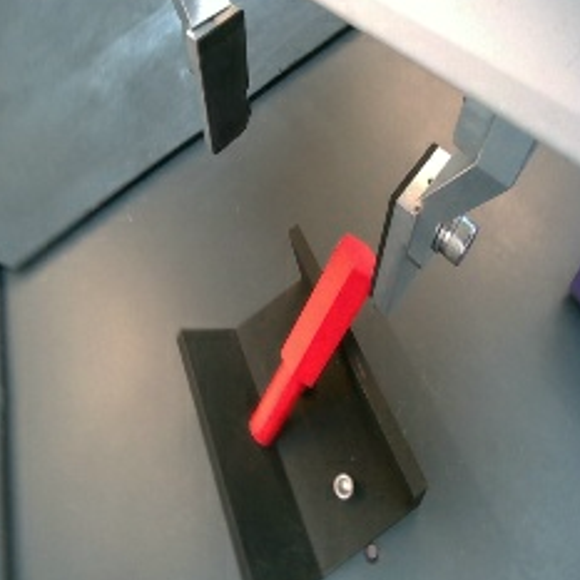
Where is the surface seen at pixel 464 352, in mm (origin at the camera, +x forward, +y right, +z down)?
(225, 100, 27)

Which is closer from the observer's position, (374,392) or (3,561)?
(374,392)

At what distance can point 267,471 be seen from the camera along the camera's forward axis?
21.1cm

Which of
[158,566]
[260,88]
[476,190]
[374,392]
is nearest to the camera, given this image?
[476,190]

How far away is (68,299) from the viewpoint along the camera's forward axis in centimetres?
30.8

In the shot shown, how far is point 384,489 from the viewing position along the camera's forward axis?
204 mm

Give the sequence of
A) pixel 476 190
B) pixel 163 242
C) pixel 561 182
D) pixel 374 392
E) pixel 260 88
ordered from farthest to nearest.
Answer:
pixel 260 88, pixel 163 242, pixel 561 182, pixel 374 392, pixel 476 190

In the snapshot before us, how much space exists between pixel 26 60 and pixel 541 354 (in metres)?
0.399

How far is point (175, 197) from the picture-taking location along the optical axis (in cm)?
32.0

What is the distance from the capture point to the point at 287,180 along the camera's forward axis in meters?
0.299

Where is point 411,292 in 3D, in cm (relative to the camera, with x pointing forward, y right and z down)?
(24.5, 7.6, 0.1)

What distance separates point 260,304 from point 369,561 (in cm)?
13.2

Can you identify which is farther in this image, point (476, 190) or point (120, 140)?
point (120, 140)

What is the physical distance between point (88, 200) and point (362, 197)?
0.230 m

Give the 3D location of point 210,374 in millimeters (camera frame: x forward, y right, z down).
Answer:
(223, -46, 37)

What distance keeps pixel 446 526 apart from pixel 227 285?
0.571ft

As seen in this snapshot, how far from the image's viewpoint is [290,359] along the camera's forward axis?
0.190 metres

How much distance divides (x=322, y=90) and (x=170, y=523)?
26.7 centimetres

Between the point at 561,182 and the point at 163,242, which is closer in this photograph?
the point at 561,182

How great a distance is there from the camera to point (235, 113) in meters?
0.159

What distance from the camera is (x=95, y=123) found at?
318mm

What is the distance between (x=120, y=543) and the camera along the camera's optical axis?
23.1 cm

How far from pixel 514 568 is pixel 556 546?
0.83 inches
